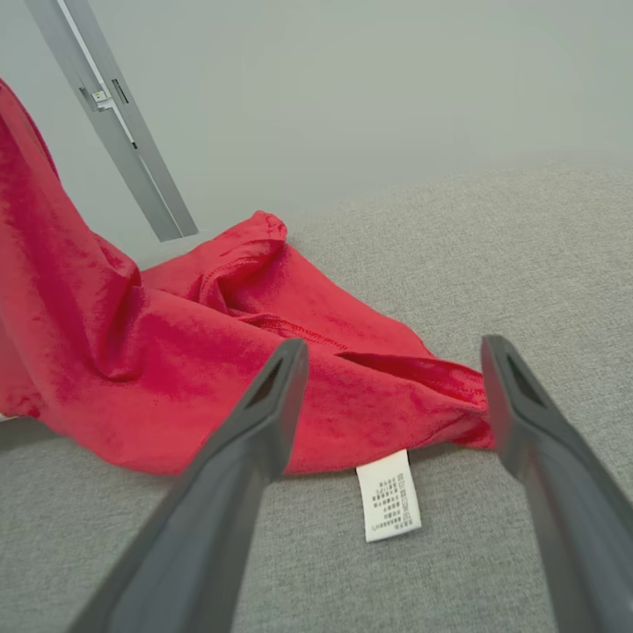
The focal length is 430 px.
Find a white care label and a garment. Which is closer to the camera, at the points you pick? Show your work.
White care label: pixel (390, 511), depth ≈ 18.5 cm
Garment: pixel (117, 350), depth ≈ 23.9 cm
Comparison: 18.5 < 23.9
Answer: white care label
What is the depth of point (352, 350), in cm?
24.2
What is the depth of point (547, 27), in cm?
70.3
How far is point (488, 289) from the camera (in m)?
0.29
